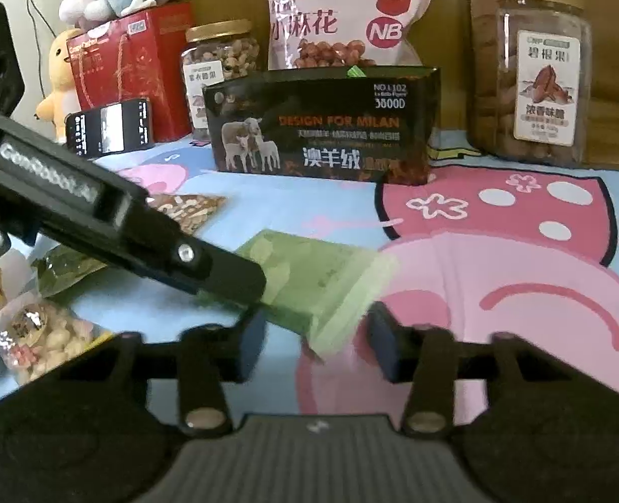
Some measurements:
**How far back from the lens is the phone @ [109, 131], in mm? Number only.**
471

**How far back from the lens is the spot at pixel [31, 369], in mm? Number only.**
143

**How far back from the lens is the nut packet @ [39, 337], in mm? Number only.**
156

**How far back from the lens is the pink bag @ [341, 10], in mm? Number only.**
374

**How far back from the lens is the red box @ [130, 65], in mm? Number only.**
438

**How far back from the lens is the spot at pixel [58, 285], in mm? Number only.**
199

